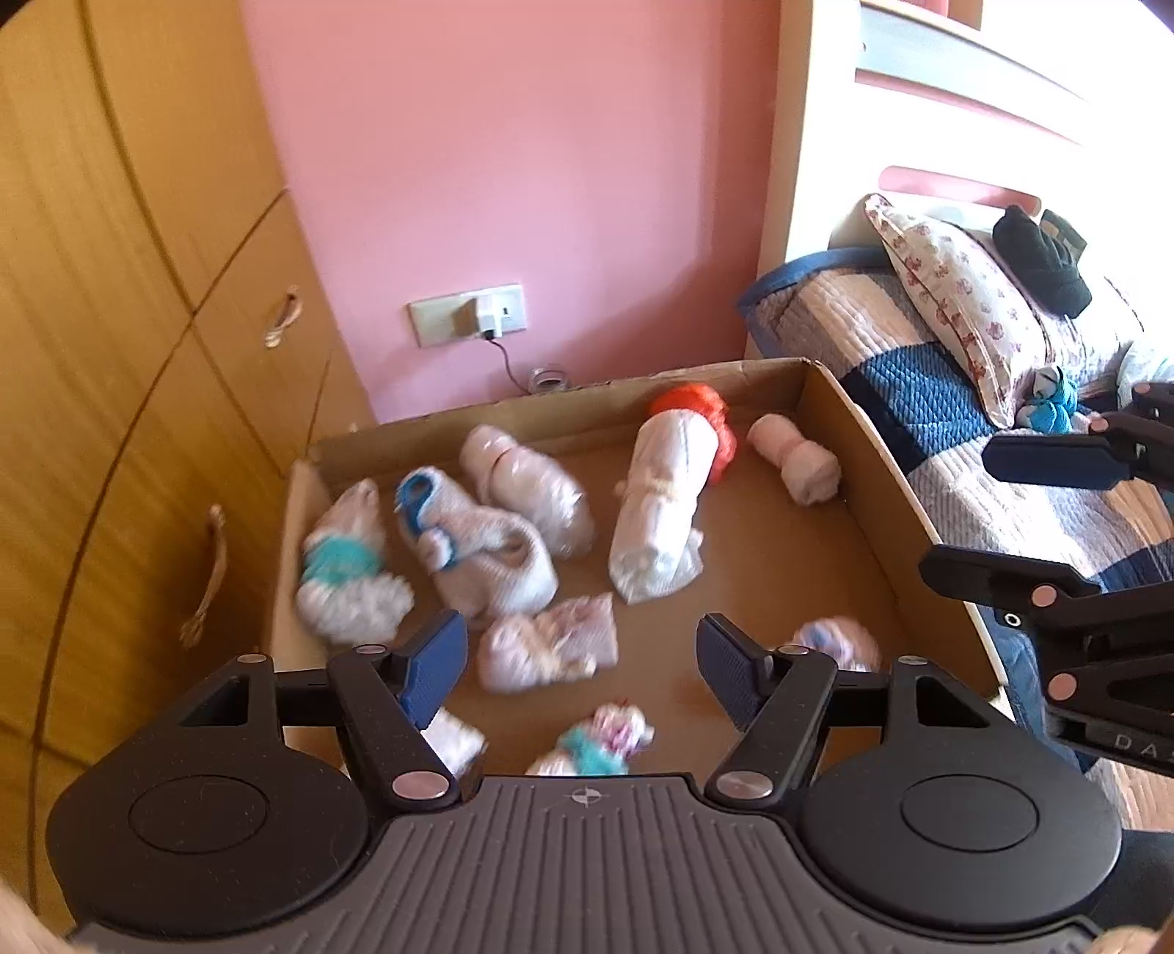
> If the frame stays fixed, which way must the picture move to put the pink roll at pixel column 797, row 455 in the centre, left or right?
Left
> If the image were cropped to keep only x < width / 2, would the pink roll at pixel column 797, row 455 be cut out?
Yes
